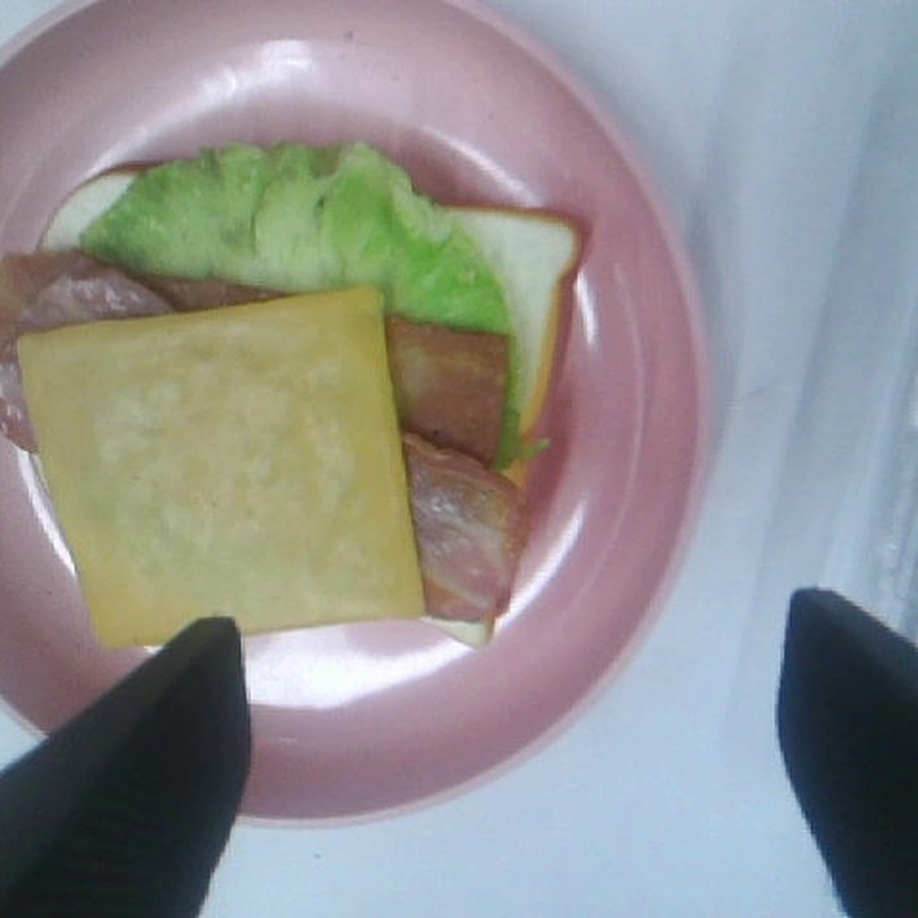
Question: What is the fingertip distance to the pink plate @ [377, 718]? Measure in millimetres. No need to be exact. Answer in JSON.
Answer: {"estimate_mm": 156}

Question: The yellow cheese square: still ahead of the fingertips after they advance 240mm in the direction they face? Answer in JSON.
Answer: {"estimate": false}

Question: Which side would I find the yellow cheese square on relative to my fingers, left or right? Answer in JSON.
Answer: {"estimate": "left"}

